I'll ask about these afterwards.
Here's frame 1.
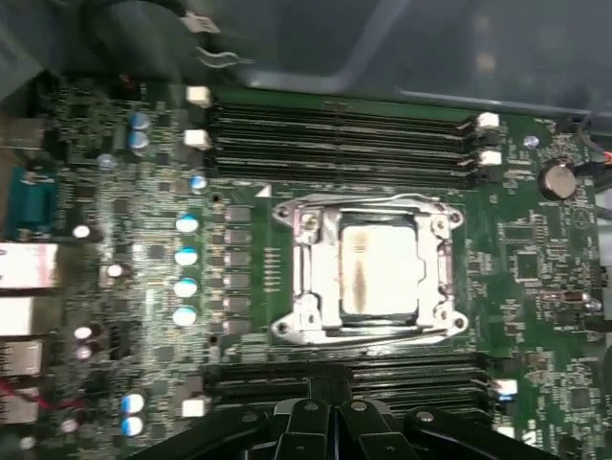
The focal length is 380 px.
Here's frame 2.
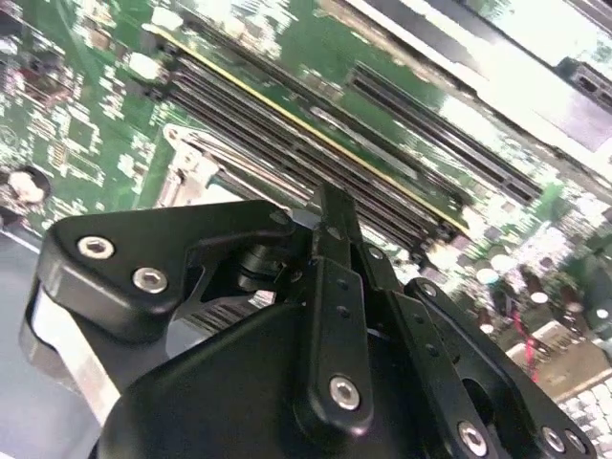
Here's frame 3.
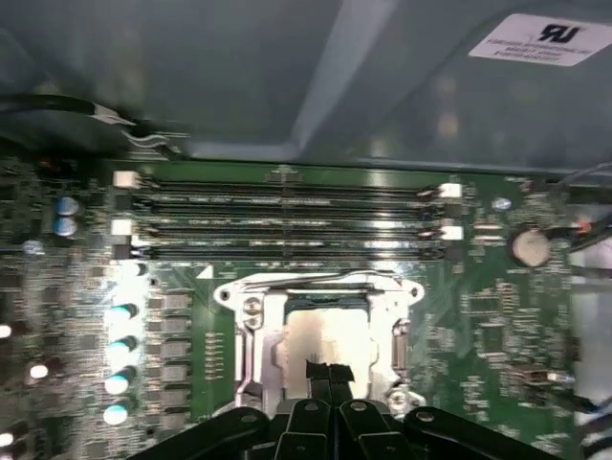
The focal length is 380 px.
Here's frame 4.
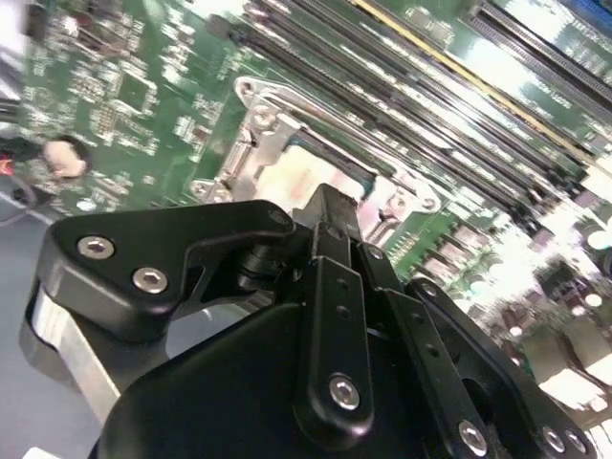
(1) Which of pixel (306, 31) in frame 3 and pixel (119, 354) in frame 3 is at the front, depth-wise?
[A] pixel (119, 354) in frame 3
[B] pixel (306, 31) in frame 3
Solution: B
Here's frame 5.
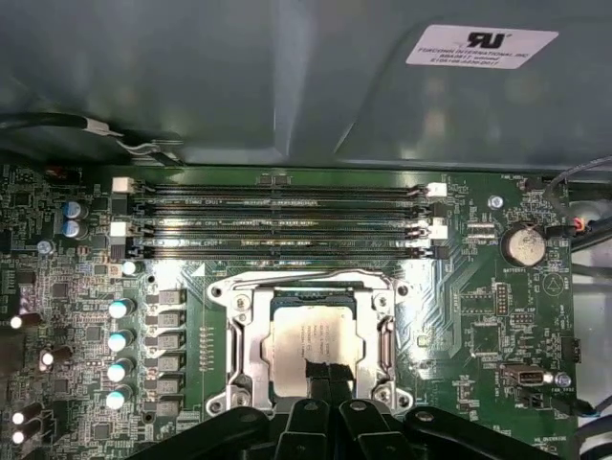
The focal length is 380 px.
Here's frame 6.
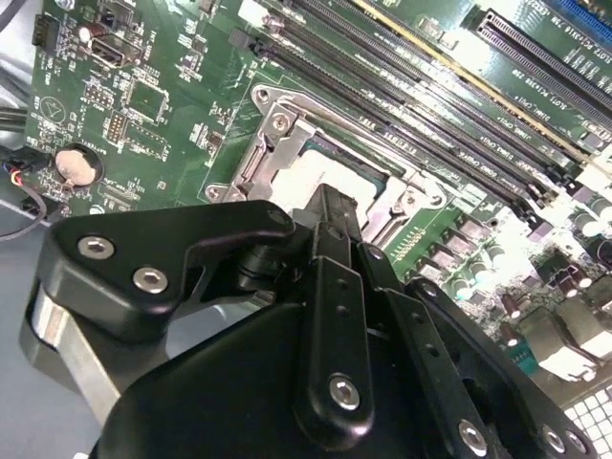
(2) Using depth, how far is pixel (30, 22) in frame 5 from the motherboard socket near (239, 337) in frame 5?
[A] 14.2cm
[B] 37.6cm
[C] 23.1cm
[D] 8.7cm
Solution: A
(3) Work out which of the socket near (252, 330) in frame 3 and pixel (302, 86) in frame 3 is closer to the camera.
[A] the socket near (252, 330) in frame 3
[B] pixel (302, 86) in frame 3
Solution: B
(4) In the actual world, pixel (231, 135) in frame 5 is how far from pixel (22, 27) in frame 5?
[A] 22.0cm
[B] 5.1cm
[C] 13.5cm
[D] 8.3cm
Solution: D
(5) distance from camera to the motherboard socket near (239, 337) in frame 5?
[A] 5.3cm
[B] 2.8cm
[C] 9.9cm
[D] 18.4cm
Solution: D
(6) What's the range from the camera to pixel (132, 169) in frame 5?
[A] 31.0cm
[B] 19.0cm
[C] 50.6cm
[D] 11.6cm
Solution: B
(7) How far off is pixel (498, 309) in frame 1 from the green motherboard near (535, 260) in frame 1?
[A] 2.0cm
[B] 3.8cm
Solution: B
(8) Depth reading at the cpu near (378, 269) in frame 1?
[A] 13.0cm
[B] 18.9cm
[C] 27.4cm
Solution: B
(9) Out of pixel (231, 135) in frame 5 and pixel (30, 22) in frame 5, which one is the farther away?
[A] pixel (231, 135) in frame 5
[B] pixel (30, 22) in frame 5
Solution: A
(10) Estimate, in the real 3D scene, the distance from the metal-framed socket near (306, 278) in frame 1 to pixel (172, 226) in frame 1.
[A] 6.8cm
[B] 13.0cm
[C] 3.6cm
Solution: A
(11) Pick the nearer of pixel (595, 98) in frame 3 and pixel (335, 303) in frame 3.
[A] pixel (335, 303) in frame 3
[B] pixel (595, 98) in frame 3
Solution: B
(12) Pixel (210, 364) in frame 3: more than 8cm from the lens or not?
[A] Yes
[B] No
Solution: A
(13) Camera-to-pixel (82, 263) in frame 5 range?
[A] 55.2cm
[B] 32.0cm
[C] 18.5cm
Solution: C
